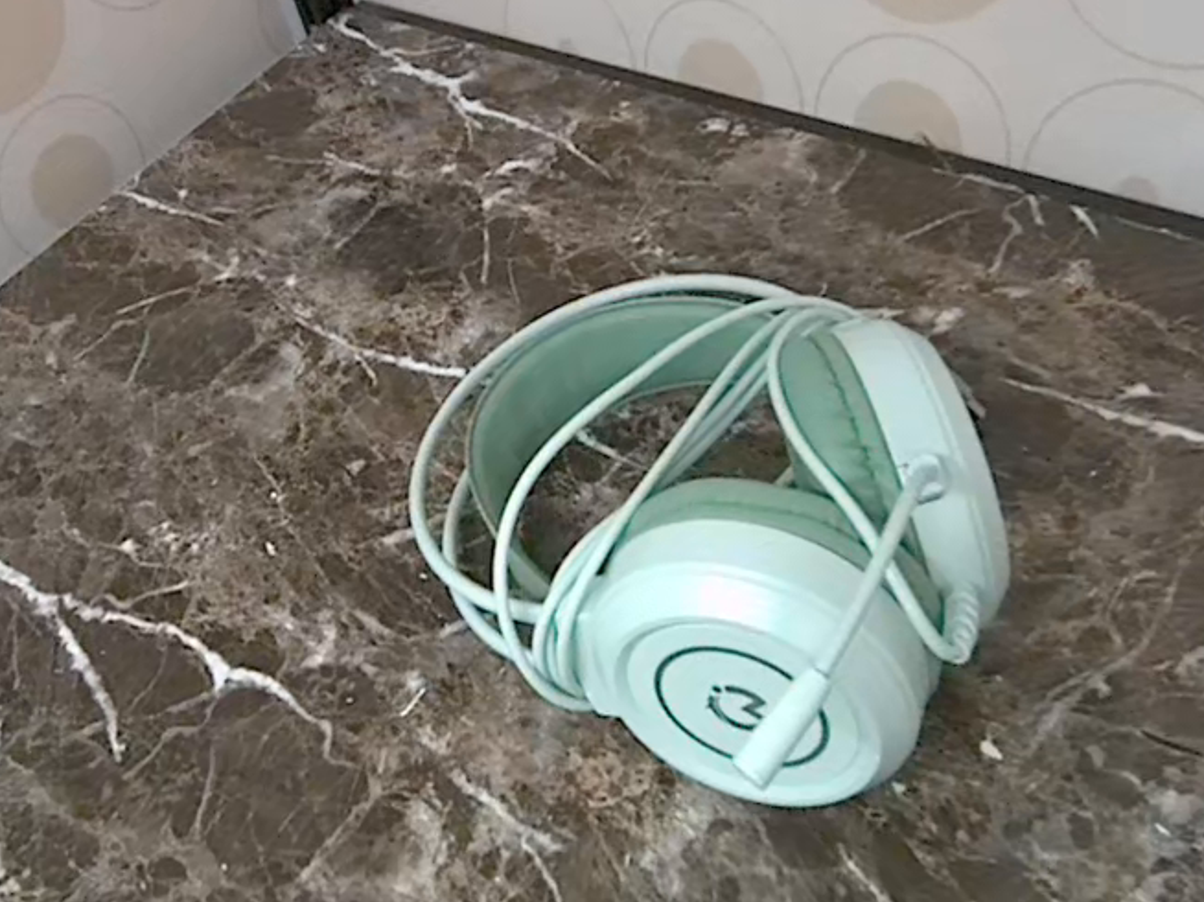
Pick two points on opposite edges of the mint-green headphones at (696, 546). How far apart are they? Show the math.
Physical span: about 14.8 cm
Endpoints: (607, 713), (830, 300)
Apparent span = sqrt((830 - 607)^2 + (713 - 300)^2) = 469 px
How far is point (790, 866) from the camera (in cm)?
38.2
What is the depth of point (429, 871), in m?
0.410
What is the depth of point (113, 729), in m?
0.480
